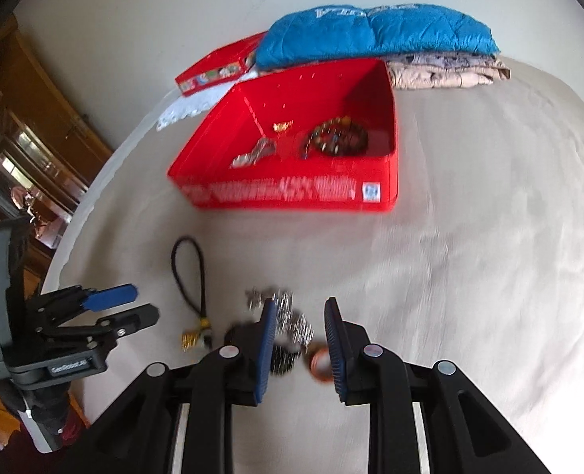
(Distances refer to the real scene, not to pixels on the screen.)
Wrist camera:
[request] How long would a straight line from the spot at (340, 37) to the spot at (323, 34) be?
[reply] 3.4 cm
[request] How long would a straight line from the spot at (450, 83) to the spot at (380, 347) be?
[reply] 41.6 cm
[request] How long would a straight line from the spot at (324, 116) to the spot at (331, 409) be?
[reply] 36.2 cm
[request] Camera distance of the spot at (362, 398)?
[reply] 6.5 cm
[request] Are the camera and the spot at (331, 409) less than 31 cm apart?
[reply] Yes
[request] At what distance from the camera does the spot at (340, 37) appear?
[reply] 32.4 cm
